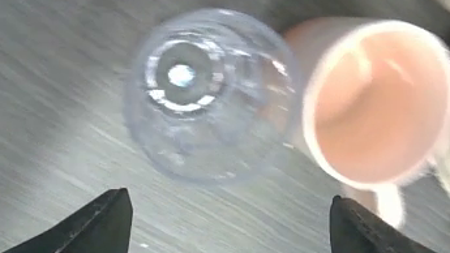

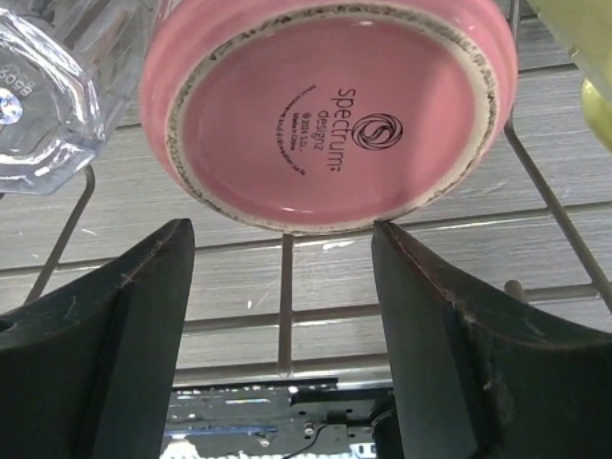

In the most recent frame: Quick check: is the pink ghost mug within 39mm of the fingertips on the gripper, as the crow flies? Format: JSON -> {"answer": false}
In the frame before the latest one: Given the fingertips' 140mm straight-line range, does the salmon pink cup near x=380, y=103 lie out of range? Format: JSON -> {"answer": true}
